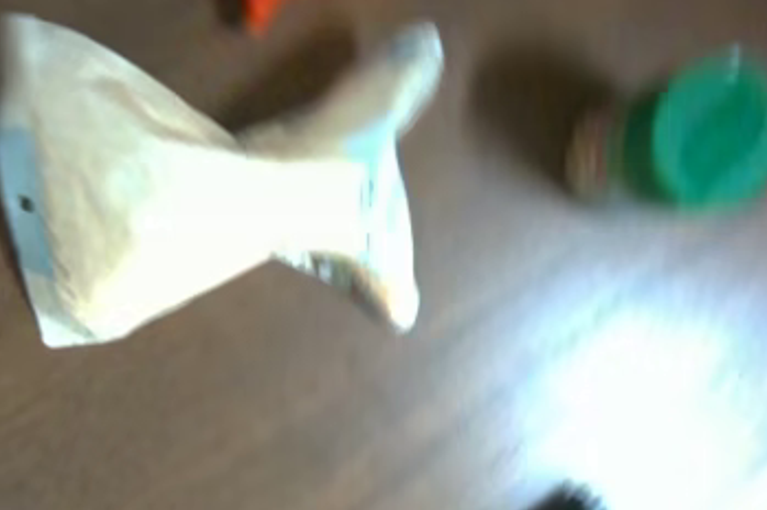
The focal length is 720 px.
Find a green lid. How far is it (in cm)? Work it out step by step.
Position in the image: (704, 130)
Endpoints: (675, 78), (735, 200)
Apparent size = √((735 − 675)² + (200 − 78)²) = 136 px
Physical size ≈ 6.1 cm
Distance = focal length × physical size ÷ apparent size = 720 × 6.1 ÷ 136 = 32.3 cm
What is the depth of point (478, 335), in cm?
39.7
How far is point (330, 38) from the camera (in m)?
0.367
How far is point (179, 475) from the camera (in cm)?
38.5
